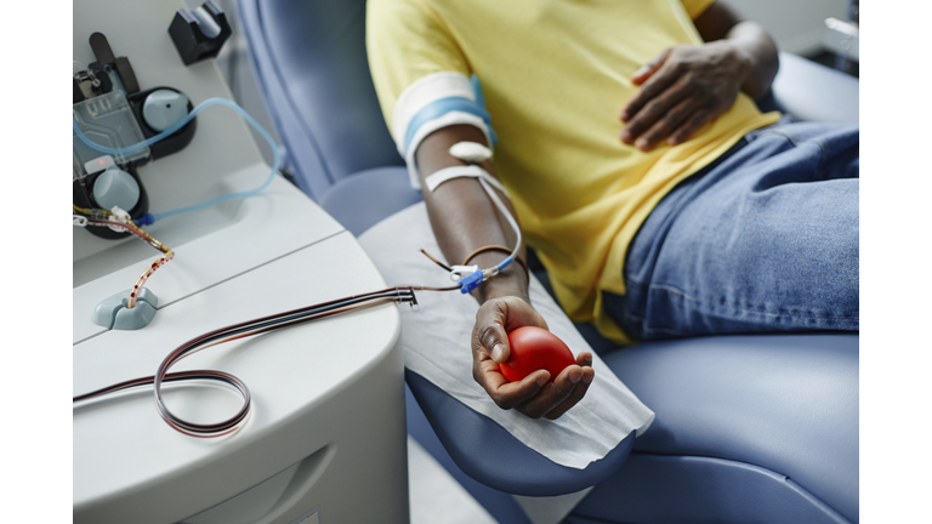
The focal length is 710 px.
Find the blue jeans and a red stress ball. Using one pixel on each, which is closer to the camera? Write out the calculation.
Blue jeans: at (751, 240), depth ≈ 78.6 cm
Red stress ball: at (535, 353), depth ≈ 63.1 cm
Depths: 63.1 < 78.6
Closer: red stress ball
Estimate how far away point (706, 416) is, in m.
0.707
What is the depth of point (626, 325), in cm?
93.1
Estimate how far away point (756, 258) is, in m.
0.778
